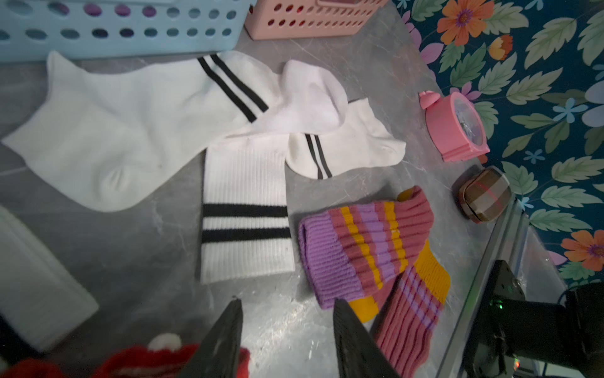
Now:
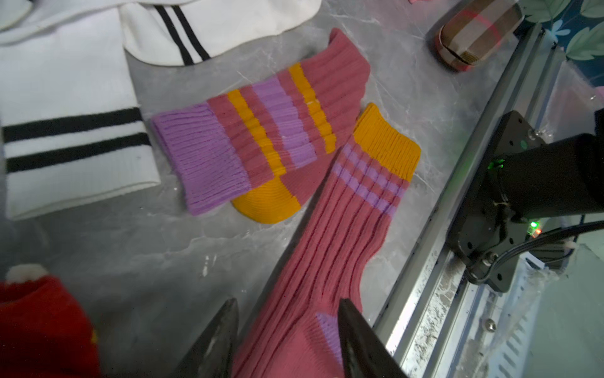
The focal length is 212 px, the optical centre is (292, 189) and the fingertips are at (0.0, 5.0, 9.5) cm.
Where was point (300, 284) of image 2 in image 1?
out of view
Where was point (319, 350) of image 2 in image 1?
out of view
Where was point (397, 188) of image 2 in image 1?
[436, 309]
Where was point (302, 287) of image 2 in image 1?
out of view
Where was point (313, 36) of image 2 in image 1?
[389, 173]
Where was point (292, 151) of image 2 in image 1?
[382, 268]
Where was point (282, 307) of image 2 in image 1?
out of view
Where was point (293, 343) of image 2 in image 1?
out of view
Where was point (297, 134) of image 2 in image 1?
[384, 253]
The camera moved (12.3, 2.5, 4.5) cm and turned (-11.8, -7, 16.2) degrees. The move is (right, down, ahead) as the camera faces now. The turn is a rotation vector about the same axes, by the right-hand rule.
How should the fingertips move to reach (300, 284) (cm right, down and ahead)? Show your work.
Same point in image 1: out of view, so can't triangulate
Depth ≈ 15.1 cm
Right of the camera ≈ 0.6 cm
Down from the camera ≈ 6.3 cm
From the fingertips = (right, down, depth) - fingertips = (0.6, 6.3, 15.1) - (0.0, 5.0, 9.5) = (0.6, 1.3, 5.6) cm
Would the fingertips close on that exact spot? no
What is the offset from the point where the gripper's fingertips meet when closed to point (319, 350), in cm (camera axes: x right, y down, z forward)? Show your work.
Same point in image 1: out of view, so can't triangulate
Depth ≈ 14.5 cm
Right of the camera ≈ 1.9 cm
Down from the camera ≈ 10.3 cm
From the fingertips = (right, down, depth) - fingertips = (1.9, 10.3, 14.5) - (0.0, 5.0, 9.5) = (1.9, 5.3, 5.0) cm
Would the fingertips close on that exact spot? no
